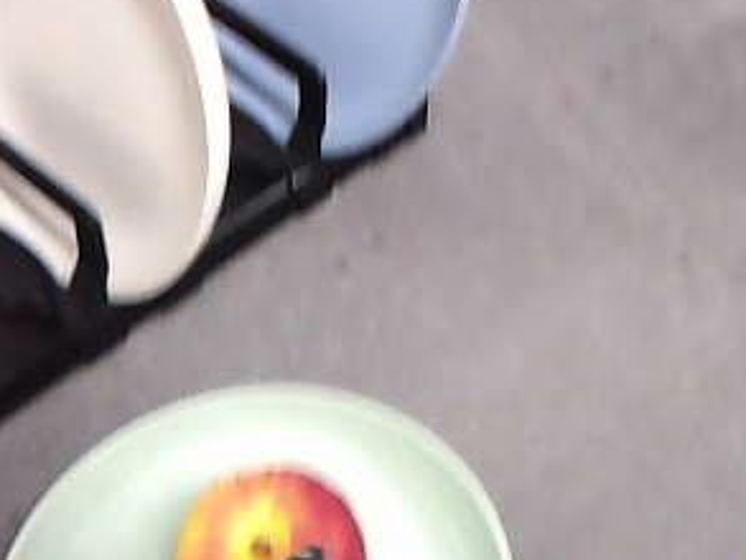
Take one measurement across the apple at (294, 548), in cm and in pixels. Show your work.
Real size ≈ 6.8 cm
Edge pixels: (180, 534), (364, 557)
Size in pixels = √((364 − 180)² + (557 − 534)²) = 185 px
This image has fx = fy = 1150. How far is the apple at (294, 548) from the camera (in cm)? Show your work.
Distance = focal length × real size ÷ size in pixels = 1150 × 6.8 ÷ 185 = 42.3 cm
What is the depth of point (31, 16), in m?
0.521
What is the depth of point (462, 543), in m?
0.490
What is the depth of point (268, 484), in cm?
43.7
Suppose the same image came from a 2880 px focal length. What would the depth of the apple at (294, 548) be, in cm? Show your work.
Distance = focal length × real size ÷ size in pixels = 2880 × 6.8 ÷ 185 = 105.9 cm
